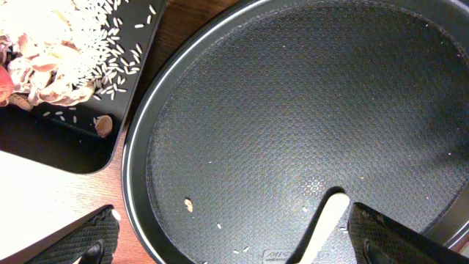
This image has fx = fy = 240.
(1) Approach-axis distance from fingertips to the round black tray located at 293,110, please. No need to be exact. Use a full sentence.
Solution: The fingertips would come level with the round black tray located at 293,110 after a forward move of 0.12 m.
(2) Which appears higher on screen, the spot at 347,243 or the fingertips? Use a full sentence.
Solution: In the picture, the fingertips appear higher than the spot at 347,243.
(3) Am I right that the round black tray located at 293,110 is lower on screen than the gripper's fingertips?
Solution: No.
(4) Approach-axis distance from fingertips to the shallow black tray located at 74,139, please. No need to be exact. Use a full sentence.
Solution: The fingertips would come level with the shallow black tray located at 74,139 after a forward move of 0.09 m.
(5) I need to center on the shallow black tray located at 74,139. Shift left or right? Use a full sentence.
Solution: Relative to my fingers, the shallow black tray located at 74,139 is on my left.
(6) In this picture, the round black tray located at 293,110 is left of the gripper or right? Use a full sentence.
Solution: The round black tray located at 293,110 lies to the gripper's right.
